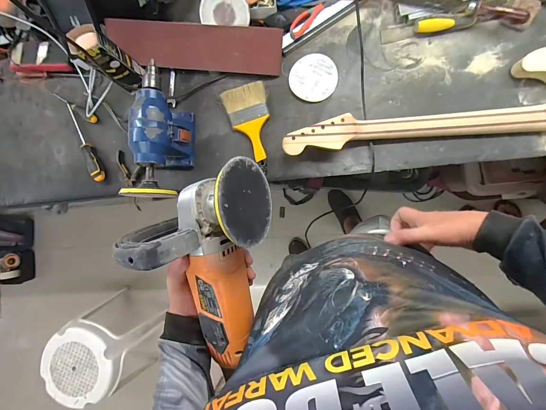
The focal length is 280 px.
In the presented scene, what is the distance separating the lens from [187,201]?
374 millimetres

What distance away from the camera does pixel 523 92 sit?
2.030 ft

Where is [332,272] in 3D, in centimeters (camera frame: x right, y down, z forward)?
(7.1, 8.0, 33.0)

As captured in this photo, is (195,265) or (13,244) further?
(13,244)

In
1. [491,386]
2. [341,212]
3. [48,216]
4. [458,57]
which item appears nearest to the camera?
[491,386]

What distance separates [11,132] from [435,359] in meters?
1.145

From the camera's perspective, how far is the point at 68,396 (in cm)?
111.3

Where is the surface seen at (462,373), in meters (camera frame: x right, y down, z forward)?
(0.116, 0.104, 0.170)

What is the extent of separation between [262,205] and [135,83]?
0.545 m

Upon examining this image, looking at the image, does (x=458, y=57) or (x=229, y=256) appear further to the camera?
(x=458, y=57)

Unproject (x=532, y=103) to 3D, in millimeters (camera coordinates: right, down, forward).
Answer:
(569, -222, 608)

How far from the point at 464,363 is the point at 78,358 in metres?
1.414

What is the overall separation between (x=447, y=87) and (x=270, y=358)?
69.6cm

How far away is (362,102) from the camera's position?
2.145ft

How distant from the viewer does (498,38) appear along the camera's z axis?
62.4cm

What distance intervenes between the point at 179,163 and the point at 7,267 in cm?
176.9

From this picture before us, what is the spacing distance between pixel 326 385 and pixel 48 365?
1.412m

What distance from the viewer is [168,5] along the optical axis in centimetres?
72.5

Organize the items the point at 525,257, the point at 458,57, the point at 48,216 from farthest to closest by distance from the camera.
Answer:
the point at 48,216
the point at 458,57
the point at 525,257

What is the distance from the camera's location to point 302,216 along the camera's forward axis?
1.457 metres

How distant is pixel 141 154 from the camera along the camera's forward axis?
62.1 cm

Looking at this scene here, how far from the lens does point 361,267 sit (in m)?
0.320

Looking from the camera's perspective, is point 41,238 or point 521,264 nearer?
point 521,264
